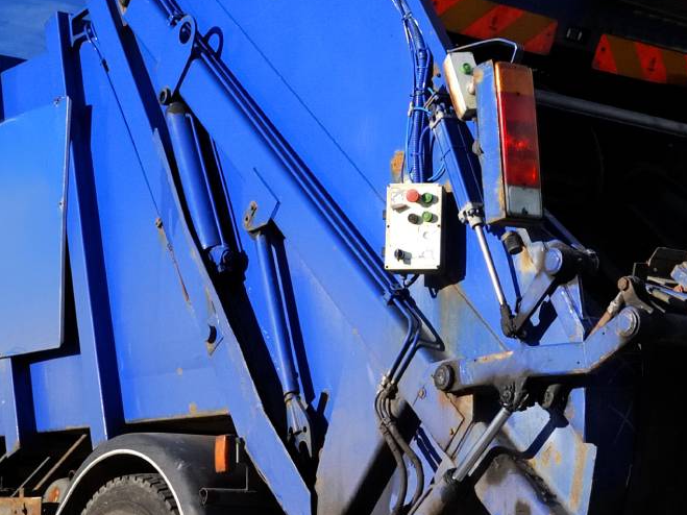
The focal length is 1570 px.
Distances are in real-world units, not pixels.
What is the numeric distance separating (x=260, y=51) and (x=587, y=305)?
6.22ft

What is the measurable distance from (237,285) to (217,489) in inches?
30.1

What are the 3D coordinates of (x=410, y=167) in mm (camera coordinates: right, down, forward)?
(212, -285, 4983)

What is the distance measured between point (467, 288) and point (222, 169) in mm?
1425

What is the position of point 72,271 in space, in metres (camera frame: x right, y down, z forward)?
(-1.10, 0.06, 6.47)

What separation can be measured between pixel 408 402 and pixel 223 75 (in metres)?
1.67

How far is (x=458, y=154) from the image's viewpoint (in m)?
4.81

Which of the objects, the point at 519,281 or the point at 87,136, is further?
the point at 87,136

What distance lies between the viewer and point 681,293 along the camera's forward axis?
447cm

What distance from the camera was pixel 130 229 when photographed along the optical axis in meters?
6.20

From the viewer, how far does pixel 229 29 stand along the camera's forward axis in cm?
596

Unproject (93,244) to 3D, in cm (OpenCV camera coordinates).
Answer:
(-100, -5, 639)

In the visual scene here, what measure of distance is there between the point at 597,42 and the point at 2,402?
300 centimetres

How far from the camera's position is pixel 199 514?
5.34 m

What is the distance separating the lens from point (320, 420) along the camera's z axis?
5.31m

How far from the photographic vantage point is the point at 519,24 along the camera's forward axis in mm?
5911

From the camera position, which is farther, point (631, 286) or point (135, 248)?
point (135, 248)

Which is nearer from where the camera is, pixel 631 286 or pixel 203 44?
pixel 631 286

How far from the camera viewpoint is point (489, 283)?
15.4ft

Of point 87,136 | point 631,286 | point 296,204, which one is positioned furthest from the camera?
point 87,136

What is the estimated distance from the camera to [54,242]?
21.5ft

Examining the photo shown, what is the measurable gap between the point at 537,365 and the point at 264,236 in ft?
4.81

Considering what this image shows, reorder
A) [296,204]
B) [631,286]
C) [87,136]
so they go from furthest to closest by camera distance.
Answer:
[87,136], [296,204], [631,286]
